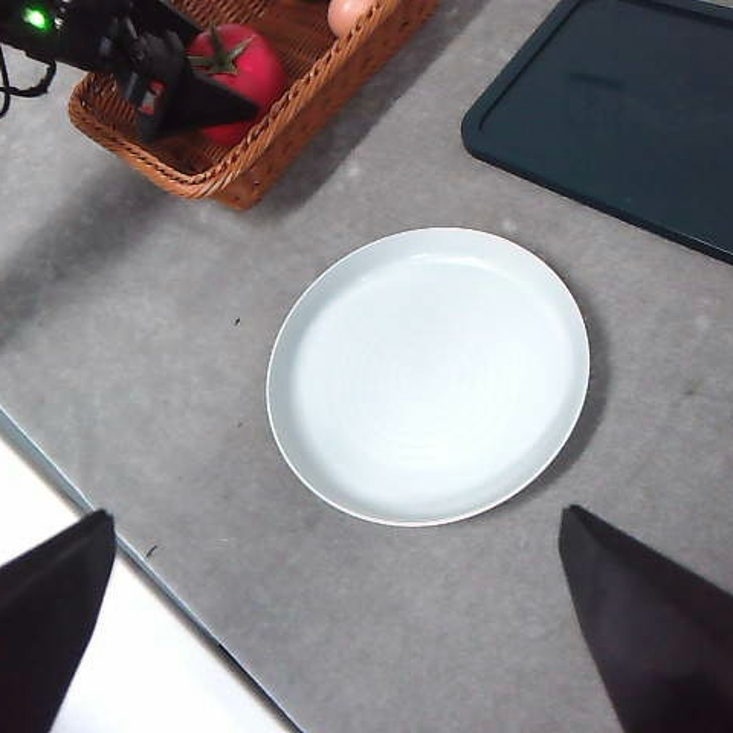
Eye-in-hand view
Of the tomato @ (231, 52) and the white round plate @ (428, 373), the object with the larger distance to the gripper's fingertips is the tomato.
The translation of the tomato @ (231, 52) that puts it where the woven basket @ (327, 69) is, in camera coordinates, is 6.5cm right, 1.6cm down and 1.2cm back.
